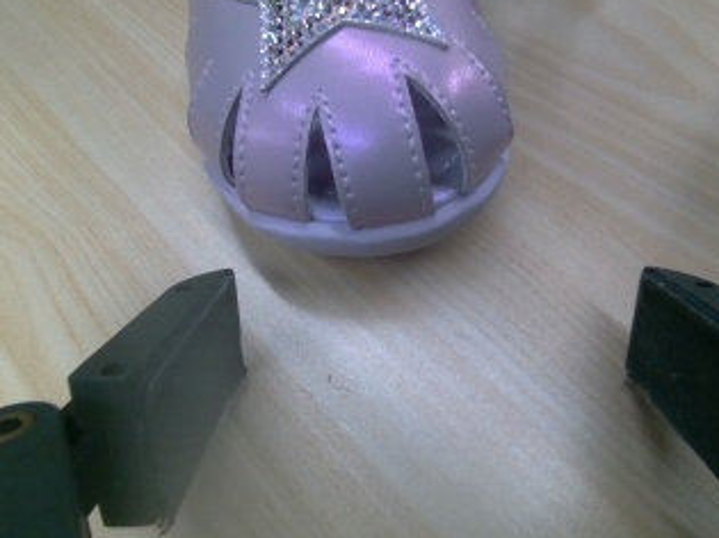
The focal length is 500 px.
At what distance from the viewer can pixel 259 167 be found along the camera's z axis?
0.302 ft

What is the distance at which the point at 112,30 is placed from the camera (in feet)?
0.53

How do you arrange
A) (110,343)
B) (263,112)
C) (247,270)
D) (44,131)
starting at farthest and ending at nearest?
(44,131)
(247,270)
(263,112)
(110,343)

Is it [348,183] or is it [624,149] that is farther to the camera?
[624,149]

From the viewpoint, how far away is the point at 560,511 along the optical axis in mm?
88

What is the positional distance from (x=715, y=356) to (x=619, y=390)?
0.04 m

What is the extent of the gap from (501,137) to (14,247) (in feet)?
0.38

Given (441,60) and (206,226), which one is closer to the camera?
(441,60)

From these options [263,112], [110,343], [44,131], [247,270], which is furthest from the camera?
[44,131]

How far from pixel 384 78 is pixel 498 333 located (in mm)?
57

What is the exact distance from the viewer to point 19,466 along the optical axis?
5.4cm

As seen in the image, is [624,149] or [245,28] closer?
[245,28]

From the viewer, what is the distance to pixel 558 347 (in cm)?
10.2

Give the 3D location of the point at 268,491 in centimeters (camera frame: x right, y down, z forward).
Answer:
(-1.7, 4.1, 9.4)

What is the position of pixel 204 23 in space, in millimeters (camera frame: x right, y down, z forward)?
(-27, -43, 87)

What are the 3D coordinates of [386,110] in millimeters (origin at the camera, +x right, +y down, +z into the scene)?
(5, -28, 86)

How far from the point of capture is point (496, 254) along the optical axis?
11.4 centimetres

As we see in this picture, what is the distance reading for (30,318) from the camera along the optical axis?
114mm

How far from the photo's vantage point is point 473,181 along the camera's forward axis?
95 millimetres

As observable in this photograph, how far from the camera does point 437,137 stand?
0.303ft

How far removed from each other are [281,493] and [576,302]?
73 mm

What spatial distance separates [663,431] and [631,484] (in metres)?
0.01

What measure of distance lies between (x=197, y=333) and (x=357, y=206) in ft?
0.12
